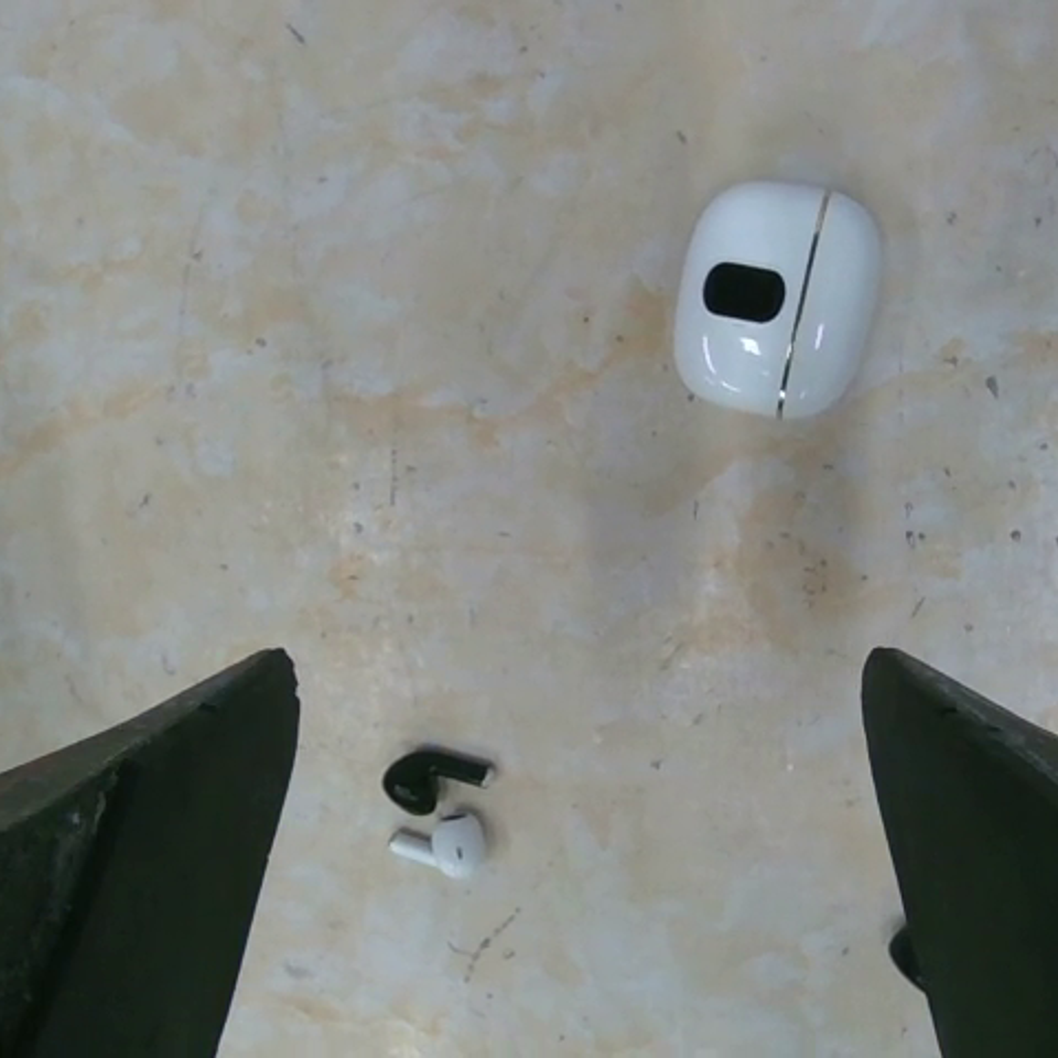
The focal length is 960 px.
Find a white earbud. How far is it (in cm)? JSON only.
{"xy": [450, 849], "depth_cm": 27.2}
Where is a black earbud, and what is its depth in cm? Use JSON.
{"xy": [413, 781], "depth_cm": 27.6}
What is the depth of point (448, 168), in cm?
25.6
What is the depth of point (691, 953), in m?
0.271
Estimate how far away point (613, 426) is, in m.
0.255
